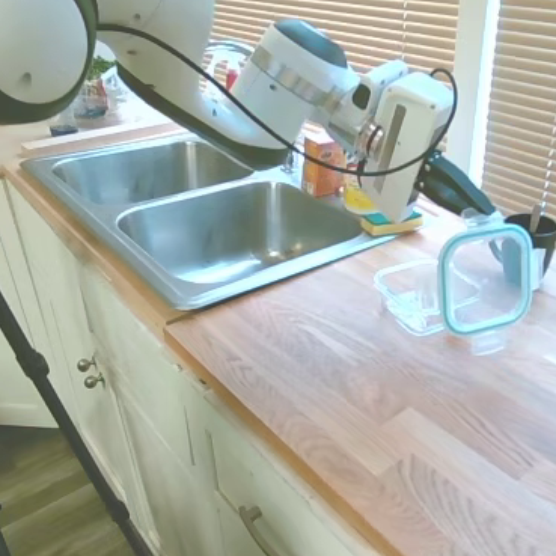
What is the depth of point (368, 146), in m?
0.730
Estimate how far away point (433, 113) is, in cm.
64.3
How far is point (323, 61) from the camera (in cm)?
65.3
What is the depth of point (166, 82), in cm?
54.0
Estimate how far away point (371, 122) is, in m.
0.710
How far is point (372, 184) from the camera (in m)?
0.782
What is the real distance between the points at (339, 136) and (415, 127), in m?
0.107
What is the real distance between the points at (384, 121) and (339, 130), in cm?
6.2
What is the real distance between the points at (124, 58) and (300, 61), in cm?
20.0
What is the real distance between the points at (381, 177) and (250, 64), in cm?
21.2
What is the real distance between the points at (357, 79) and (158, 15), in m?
0.302
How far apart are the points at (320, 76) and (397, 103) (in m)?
0.092
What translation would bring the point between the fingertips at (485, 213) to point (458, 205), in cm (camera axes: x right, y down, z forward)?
-3.0, -1.0, 0.8
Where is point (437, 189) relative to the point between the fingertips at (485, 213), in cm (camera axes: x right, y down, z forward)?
-5.3, -3.1, 1.8
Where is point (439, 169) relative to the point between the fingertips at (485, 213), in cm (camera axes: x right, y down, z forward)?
-5.5, -5.1, -0.1
